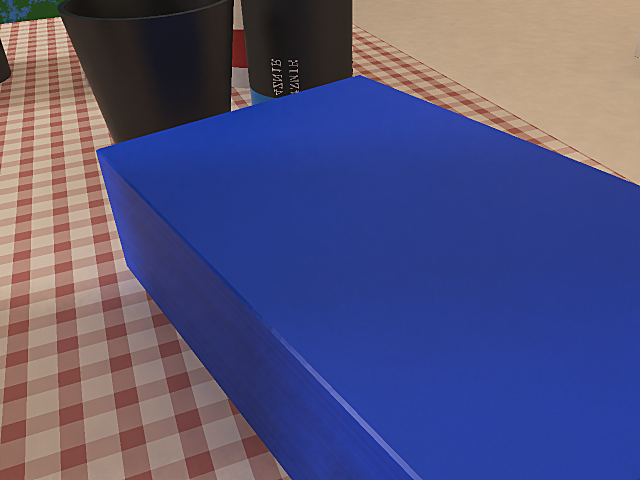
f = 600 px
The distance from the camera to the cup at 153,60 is 272 mm.
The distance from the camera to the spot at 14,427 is 187 mm.
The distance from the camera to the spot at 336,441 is 130 mm.
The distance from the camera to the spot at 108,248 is 269 mm.
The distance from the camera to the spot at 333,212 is 181 mm.
